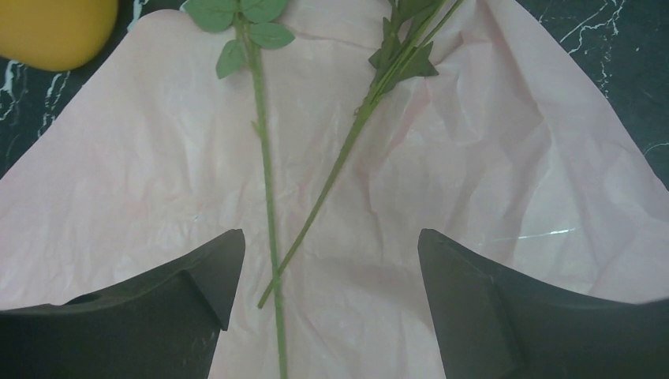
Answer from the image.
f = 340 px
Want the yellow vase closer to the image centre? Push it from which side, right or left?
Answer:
left
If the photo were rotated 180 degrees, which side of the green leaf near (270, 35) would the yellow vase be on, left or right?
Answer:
right
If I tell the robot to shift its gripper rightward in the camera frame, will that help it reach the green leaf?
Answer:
no
